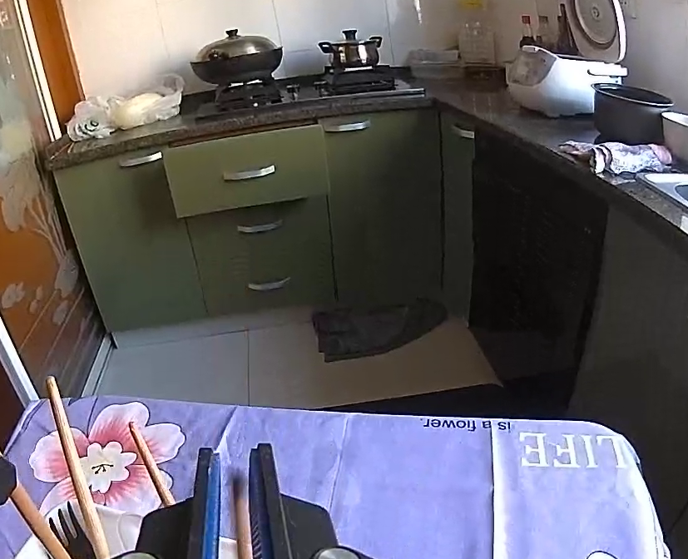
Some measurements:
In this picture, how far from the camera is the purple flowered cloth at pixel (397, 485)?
395 mm
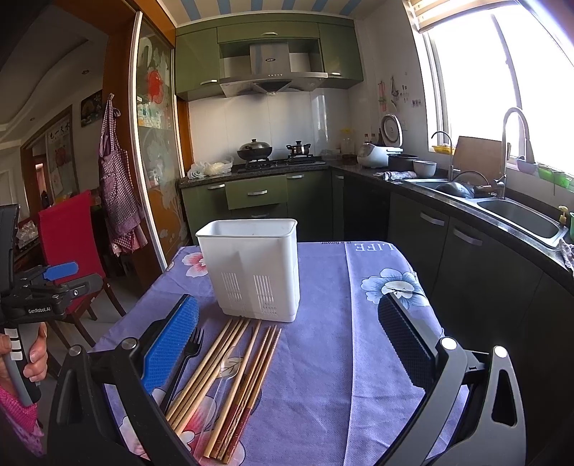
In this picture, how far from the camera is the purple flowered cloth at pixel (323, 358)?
268 mm
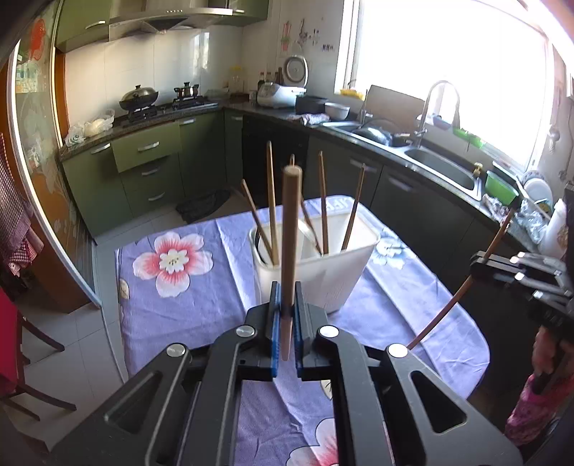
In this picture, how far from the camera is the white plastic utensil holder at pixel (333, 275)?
247 mm
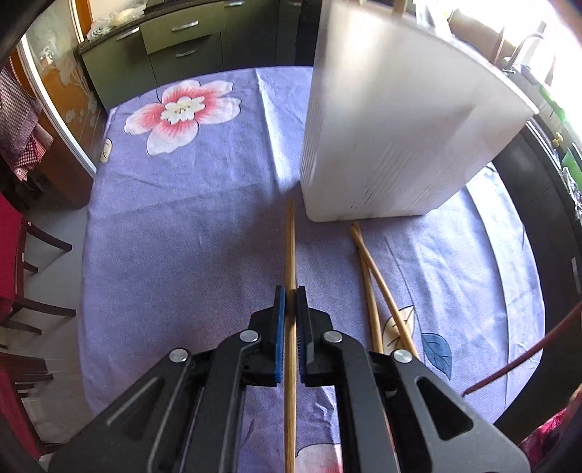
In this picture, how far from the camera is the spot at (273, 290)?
160 mm
